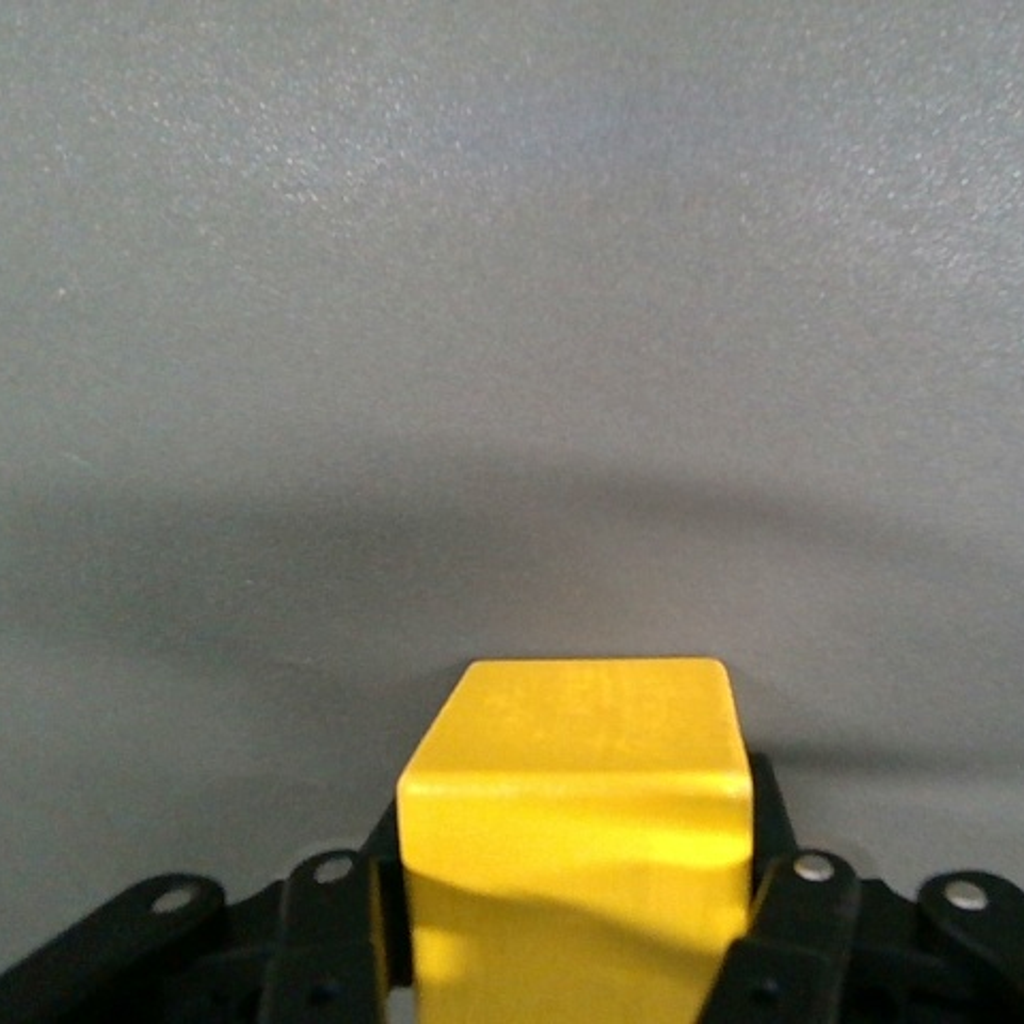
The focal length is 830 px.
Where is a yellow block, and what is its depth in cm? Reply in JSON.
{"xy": [574, 794], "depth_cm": 11.3}
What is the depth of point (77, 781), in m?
0.17
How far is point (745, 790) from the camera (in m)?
0.11
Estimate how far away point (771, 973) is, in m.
0.09
